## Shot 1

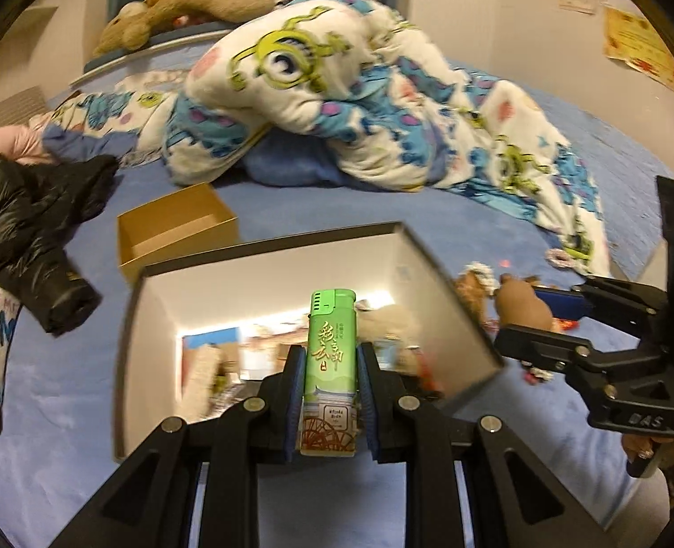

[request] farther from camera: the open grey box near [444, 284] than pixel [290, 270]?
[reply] No
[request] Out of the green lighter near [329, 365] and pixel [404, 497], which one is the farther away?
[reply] Pixel [404, 497]
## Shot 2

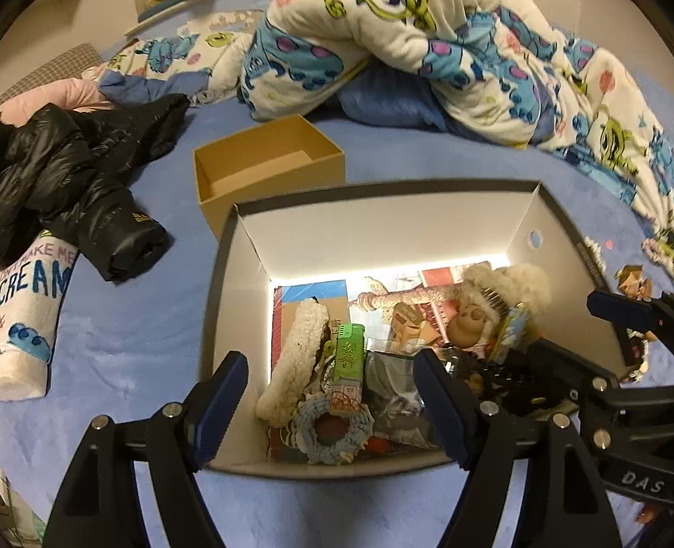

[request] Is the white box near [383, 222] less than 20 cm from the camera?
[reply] No
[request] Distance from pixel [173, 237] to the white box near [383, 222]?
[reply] 31.9 cm
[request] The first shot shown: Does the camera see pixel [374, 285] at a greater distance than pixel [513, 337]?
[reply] Yes
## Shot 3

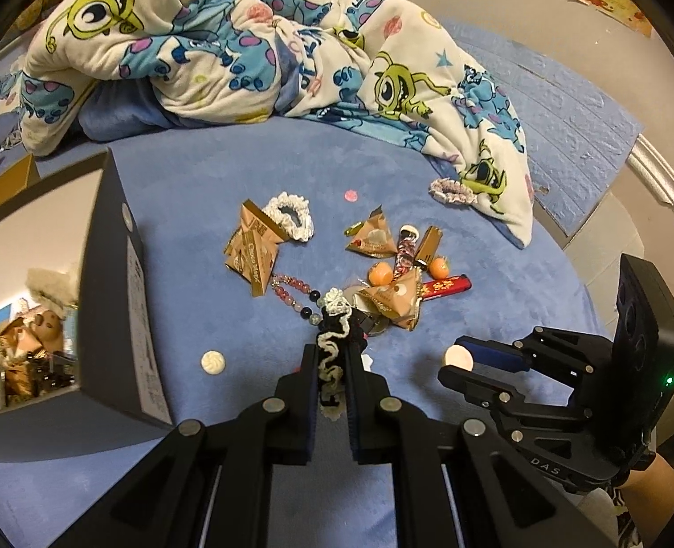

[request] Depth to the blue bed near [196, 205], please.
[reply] 29.3 cm
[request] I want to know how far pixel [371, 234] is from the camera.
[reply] 27.4 cm
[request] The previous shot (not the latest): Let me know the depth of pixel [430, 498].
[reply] 16.8 cm
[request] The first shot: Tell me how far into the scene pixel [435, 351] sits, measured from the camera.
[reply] 28.3 cm
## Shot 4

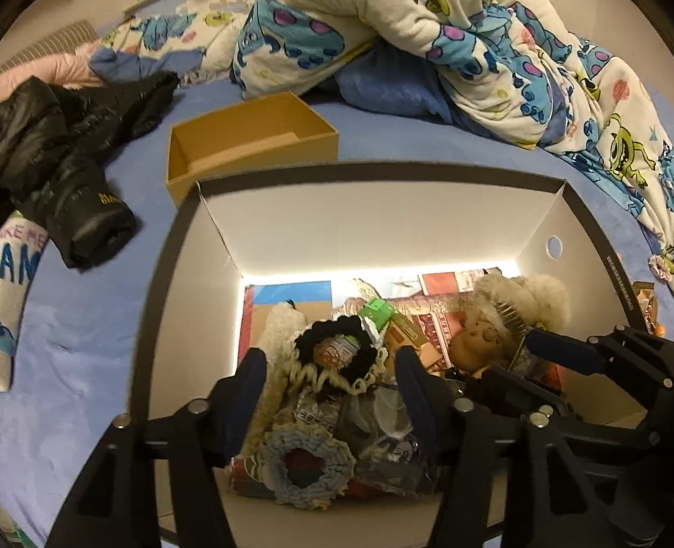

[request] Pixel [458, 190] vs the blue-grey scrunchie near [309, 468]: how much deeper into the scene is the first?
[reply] 4.0 cm
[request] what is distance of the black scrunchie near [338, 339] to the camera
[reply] 18.3 cm
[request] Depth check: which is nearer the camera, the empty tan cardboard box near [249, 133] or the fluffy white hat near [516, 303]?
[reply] The fluffy white hat
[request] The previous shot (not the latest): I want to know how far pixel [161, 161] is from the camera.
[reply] 34.2 cm
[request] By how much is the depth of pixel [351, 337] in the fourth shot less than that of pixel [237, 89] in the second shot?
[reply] 56.0 cm
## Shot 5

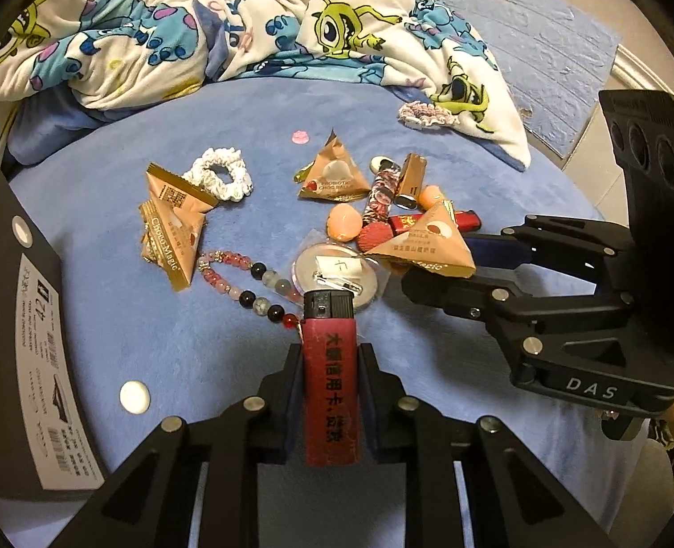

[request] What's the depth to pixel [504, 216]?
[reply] 22.4 cm
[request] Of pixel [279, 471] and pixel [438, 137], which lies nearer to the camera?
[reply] Pixel [279, 471]
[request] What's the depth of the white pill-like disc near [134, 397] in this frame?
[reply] 10.4 cm
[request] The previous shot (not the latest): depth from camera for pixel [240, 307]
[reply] 23.3 cm
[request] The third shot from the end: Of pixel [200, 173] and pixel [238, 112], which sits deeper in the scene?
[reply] Pixel [238, 112]
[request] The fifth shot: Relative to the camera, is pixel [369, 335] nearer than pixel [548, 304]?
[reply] No
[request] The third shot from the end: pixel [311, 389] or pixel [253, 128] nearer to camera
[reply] Pixel [311, 389]
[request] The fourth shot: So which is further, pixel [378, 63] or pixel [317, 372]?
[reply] Pixel [378, 63]
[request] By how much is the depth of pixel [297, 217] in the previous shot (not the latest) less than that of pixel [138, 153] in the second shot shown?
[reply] 28.7 cm
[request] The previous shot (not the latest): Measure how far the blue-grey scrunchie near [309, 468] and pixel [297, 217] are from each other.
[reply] 17.6 cm
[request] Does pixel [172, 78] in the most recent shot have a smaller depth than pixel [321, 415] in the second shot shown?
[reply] No
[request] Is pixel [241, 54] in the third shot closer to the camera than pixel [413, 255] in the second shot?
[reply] No
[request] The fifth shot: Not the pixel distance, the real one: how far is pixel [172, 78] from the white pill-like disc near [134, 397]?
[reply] 45.8 cm
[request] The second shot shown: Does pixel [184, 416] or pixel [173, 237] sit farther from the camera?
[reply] Pixel [173, 237]
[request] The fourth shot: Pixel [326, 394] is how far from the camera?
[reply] 16.8 cm
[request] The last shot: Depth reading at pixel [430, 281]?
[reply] 12.0 cm
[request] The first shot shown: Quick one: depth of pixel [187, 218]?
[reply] 48.8 cm
